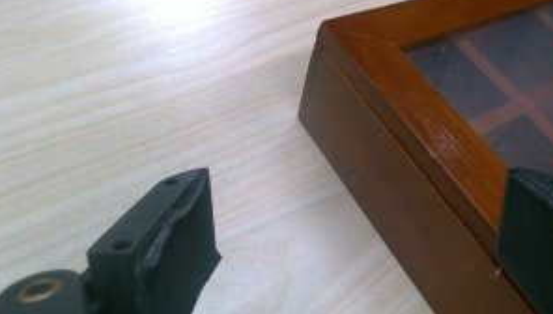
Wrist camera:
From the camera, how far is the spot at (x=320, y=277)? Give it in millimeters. Approx. 166 mm.
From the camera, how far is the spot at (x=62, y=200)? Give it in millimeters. Approx. 173 mm.
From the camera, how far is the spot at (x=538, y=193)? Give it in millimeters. Approx. 72 mm.
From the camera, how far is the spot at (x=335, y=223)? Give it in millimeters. Approx. 180 mm.
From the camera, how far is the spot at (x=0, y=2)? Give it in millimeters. Approx. 232 mm.
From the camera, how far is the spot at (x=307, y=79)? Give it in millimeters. Approx. 188 mm.
